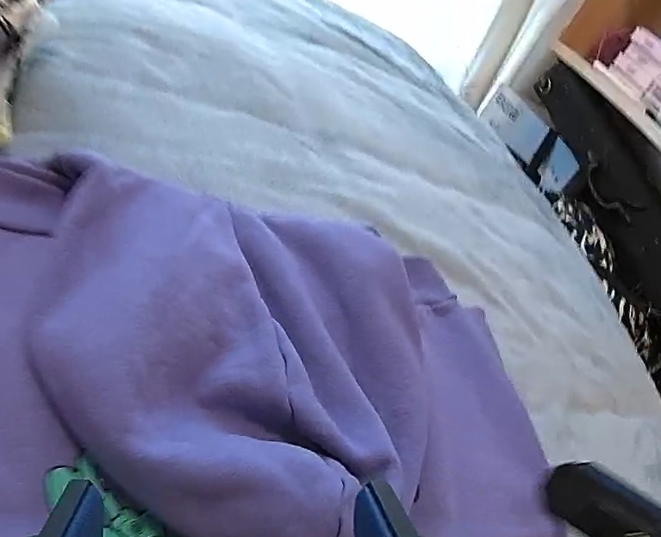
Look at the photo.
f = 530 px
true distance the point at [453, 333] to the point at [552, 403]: 15 cm
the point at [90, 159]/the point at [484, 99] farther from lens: The point at [484, 99]
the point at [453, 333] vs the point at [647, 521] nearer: The point at [647, 521]
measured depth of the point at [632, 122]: 106 cm
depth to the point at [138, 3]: 65 cm
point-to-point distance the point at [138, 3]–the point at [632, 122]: 104 cm
